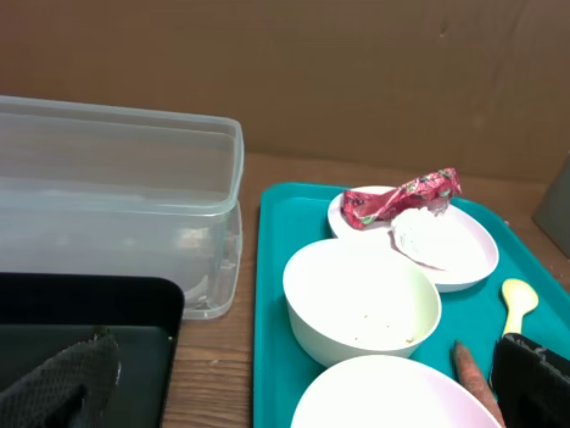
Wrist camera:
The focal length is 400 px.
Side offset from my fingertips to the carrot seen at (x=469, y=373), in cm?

Right by 11.7cm

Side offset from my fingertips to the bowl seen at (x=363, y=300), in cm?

Right by 4.8cm

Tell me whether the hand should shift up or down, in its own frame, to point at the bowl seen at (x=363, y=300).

Down

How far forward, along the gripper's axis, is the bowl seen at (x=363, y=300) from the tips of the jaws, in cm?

Approx. 19.8cm

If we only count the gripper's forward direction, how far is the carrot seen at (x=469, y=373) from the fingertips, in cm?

Approx. 13.1cm

